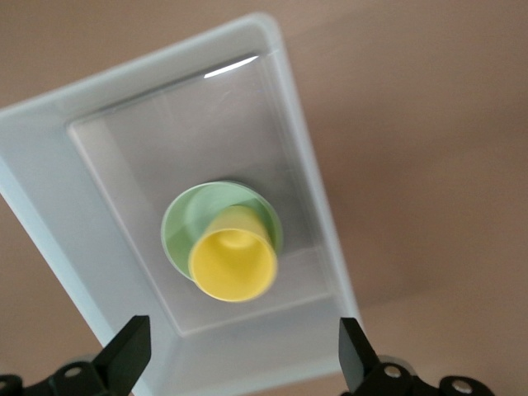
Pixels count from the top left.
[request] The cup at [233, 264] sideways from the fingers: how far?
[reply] Around 0.023 metres to the left.
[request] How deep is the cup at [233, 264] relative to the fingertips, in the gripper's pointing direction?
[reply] Around 0.162 metres forward.
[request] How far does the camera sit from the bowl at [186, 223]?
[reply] Roughly 0.363 metres from the viewpoint.
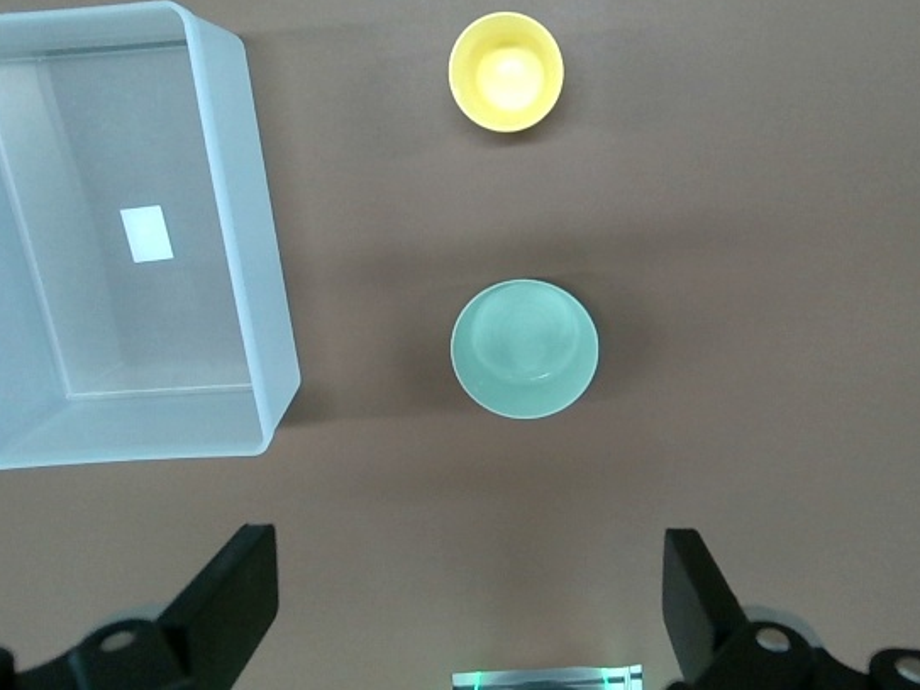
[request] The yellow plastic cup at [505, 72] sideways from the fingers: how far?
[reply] Around 0.002 metres to the right.
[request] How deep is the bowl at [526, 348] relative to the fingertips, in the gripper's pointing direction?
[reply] Around 0.414 metres forward.
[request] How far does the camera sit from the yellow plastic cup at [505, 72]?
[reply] Roughly 0.511 metres from the viewpoint.
